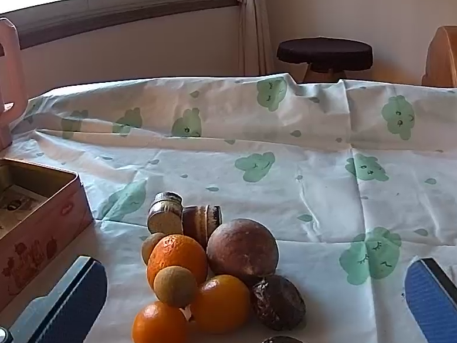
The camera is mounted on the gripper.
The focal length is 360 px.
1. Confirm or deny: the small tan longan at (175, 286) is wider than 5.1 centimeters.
no
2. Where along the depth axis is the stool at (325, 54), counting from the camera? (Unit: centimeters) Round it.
200 centimeters
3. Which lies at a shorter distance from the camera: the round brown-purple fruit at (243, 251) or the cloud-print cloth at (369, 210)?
the round brown-purple fruit
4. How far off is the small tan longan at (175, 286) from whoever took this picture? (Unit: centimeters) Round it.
19 centimeters
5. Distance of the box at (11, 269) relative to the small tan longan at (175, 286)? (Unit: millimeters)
147 millimeters
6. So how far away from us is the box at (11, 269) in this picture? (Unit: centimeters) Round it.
22 centimeters
